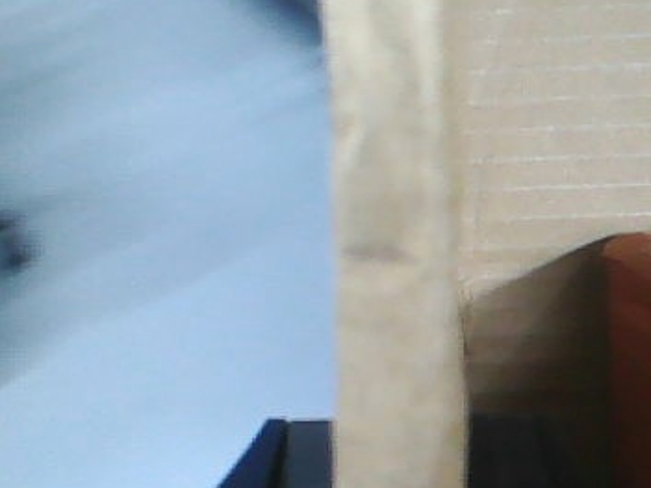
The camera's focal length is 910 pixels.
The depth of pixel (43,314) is one hundred twenty-four centimetres.
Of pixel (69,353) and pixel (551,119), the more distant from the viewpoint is pixel (69,353).
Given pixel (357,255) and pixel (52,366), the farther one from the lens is pixel (52,366).
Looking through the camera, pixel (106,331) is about one hundred twenty-one centimetres away.
